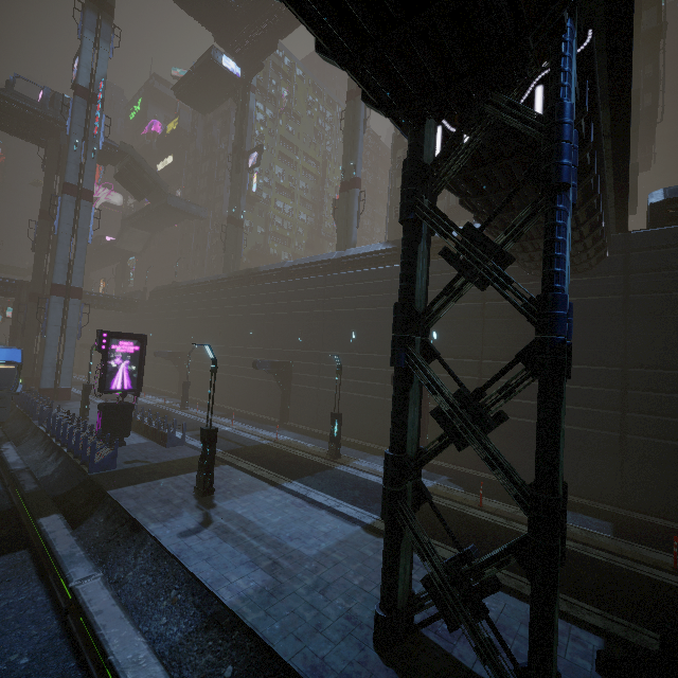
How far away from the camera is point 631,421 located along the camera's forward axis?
47.0 ft

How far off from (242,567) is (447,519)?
731 centimetres

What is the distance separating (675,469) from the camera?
13.5 metres

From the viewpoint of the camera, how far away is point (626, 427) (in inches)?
568

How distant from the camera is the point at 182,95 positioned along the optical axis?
48281mm

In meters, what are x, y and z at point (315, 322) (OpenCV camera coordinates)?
(-1.91, -1.31, 27.09)

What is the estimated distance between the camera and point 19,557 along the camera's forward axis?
10102mm

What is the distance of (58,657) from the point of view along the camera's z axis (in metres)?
7.04

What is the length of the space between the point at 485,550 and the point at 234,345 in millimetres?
28994

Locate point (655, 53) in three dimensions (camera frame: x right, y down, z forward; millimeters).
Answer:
(30783, -27792, 33000)

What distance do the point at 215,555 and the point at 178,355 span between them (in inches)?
1313

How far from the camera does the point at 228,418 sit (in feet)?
89.6

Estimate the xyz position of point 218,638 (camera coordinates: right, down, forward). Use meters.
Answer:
(-2.49, 6.20, 7.02)

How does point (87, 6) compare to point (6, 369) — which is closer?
point (6, 369)

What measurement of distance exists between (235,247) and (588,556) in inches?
1679

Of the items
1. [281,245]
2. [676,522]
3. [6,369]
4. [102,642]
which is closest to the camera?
[102,642]

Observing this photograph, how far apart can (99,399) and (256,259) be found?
36010 mm

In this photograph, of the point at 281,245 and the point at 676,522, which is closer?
the point at 676,522

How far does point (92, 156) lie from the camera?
102 feet

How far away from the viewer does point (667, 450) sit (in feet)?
44.4

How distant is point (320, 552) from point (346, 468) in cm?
752

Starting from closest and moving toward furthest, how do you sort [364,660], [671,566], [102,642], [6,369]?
[364,660] < [102,642] < [671,566] < [6,369]

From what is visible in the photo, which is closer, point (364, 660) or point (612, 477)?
point (364, 660)
